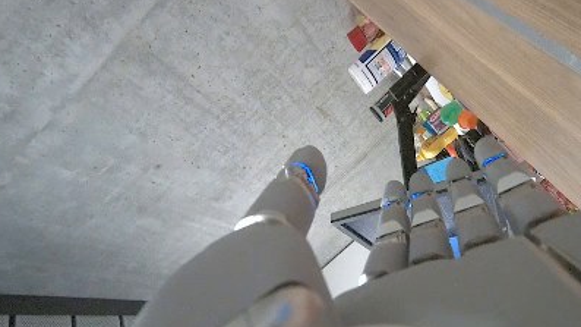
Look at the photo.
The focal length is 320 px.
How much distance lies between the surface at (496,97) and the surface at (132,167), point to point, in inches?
47.3 inches
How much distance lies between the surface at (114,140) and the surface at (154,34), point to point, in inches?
14.2 inches
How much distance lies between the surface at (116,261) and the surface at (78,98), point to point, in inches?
30.0 inches
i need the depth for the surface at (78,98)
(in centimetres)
106.1 centimetres
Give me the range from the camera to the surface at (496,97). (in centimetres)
42.4 centimetres
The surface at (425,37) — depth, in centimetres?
52.6 centimetres
